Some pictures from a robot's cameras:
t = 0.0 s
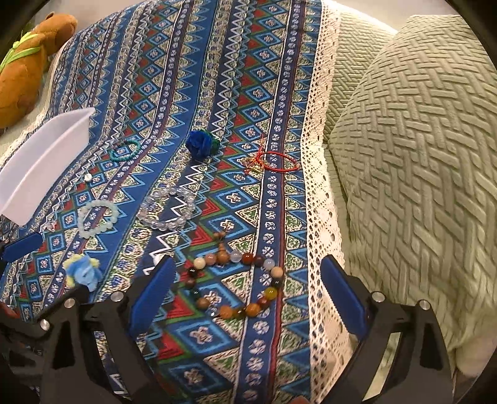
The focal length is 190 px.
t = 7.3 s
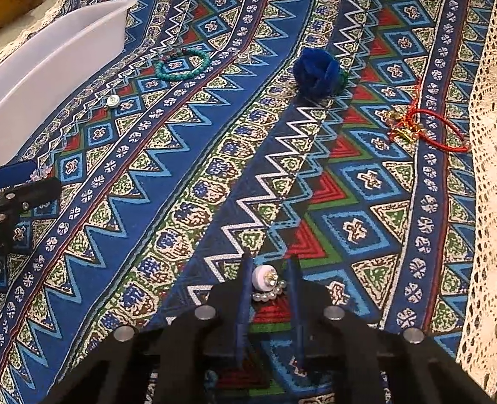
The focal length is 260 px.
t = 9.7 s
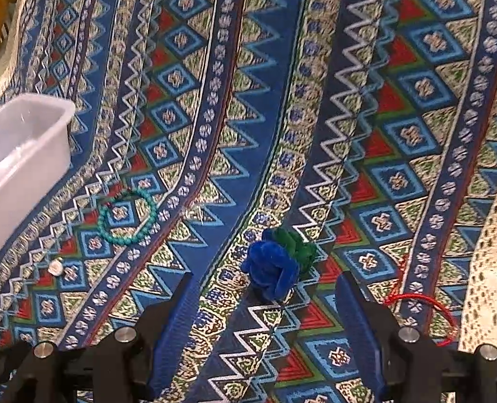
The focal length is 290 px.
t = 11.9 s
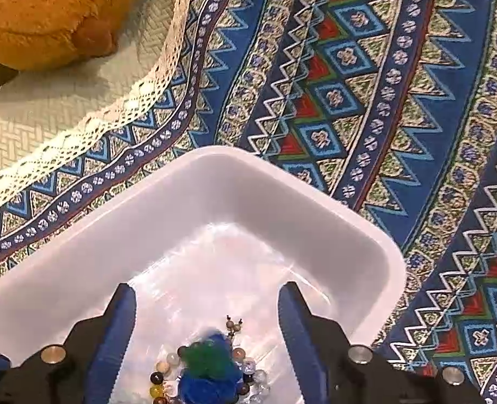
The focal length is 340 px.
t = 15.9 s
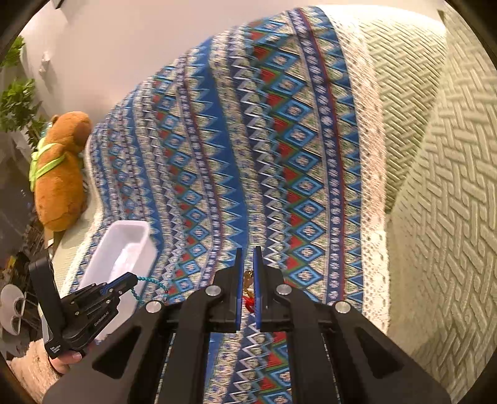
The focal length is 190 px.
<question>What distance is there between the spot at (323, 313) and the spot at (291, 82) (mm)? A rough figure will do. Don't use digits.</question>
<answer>two hundred forty-eight millimetres</answer>
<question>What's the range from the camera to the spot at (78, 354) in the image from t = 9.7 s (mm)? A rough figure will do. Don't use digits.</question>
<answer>sixty-nine millimetres</answer>
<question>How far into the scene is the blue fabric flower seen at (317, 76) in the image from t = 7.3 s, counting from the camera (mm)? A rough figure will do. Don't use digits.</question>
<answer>one hundred sixty-three millimetres</answer>
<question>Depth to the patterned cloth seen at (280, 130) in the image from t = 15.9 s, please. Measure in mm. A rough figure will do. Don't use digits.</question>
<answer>two hundred forty-one millimetres</answer>
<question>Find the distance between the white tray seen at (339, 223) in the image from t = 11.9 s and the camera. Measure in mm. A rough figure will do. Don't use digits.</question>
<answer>two hundred thirty-seven millimetres</answer>
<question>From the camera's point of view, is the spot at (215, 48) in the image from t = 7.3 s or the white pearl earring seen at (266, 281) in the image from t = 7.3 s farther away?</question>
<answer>the spot at (215, 48) in the image from t = 7.3 s</answer>
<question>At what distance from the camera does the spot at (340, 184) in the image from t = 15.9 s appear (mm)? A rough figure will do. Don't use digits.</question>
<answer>two hundred forty-seven millimetres</answer>
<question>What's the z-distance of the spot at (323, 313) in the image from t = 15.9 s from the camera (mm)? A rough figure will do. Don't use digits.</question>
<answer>sixty millimetres</answer>
